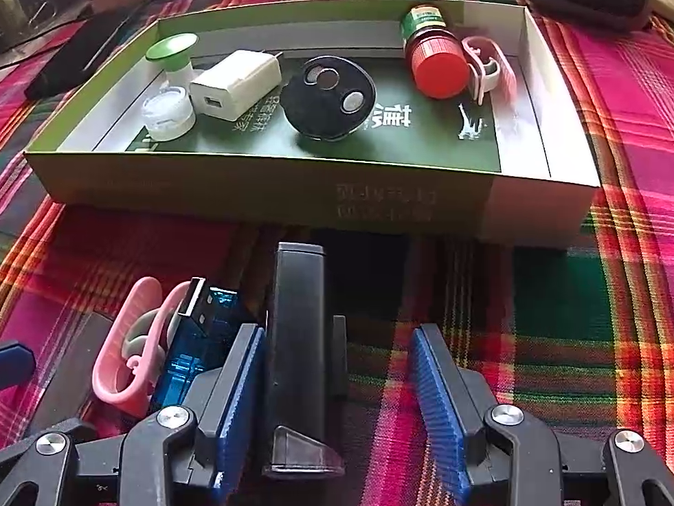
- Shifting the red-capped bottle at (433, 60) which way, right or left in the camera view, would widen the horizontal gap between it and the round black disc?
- Right
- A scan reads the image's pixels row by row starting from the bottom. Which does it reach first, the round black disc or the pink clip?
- The pink clip
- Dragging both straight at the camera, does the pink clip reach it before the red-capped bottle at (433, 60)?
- Yes
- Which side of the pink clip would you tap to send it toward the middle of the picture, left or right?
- Left
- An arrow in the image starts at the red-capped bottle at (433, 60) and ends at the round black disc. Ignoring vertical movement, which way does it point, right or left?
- Left
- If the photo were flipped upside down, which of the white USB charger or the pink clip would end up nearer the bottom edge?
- The white USB charger
